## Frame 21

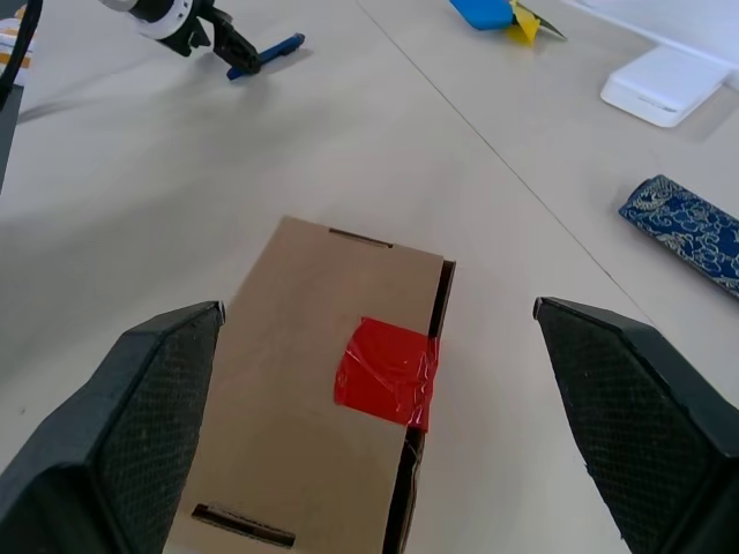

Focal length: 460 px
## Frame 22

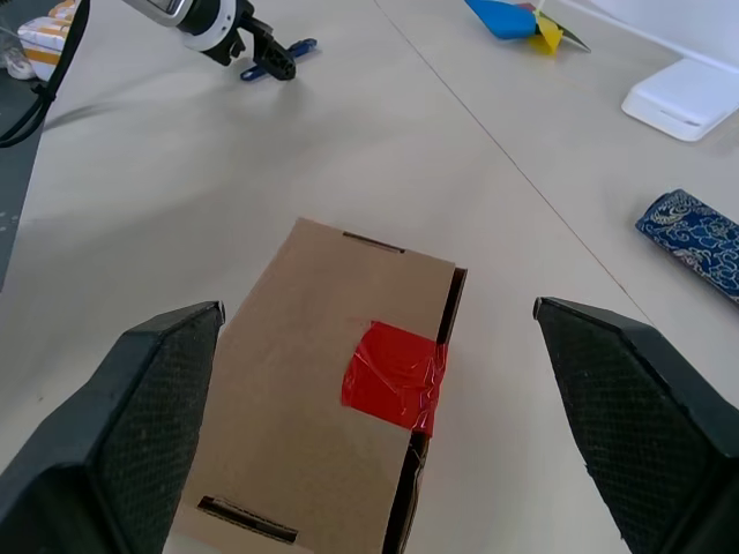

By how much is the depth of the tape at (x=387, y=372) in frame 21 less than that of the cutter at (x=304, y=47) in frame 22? 12.8 in
